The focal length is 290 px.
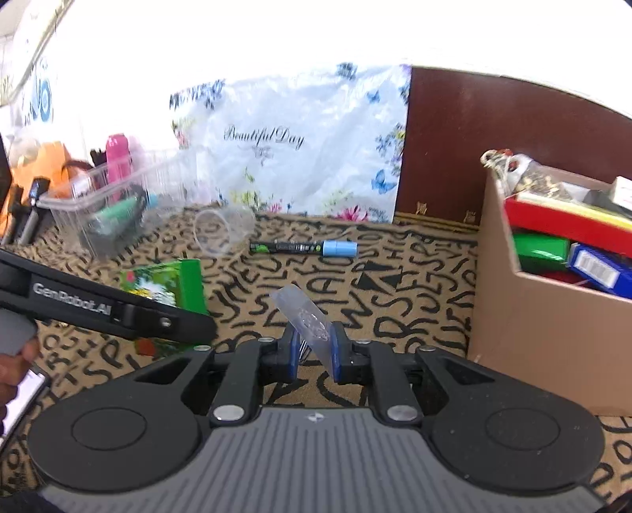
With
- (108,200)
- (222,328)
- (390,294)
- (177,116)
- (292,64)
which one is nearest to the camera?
(222,328)

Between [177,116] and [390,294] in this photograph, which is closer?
[390,294]

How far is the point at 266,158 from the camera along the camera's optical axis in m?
0.475

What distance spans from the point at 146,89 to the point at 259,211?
0.436 meters

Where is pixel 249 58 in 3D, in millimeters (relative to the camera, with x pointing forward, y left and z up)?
(417, 118, 347)

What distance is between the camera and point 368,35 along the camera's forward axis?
1.105 feet

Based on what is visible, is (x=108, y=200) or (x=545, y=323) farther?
(x=108, y=200)

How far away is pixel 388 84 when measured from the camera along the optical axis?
340 millimetres

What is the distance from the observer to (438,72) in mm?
306

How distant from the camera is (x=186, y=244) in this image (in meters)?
0.395

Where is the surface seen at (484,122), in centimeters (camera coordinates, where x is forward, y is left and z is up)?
(31.2, -22.0, 17.9)

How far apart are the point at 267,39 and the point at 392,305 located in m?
0.456

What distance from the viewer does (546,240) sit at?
161 millimetres

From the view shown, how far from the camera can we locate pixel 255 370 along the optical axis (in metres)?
0.075

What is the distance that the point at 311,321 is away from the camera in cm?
12.8

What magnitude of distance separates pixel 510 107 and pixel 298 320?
1.237ft

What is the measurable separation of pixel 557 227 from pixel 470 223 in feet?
0.789

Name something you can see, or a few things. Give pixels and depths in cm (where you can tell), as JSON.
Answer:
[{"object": "clear plastic bin", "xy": [110, 209]}, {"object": "dark brown board", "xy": [493, 137], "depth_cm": 31.5}, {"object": "open cardboard box", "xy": [548, 327], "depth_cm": 12.0}, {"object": "white floral bag", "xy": [292, 146], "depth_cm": 44.4}, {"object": "small clear plastic packet", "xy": [306, 320]}]
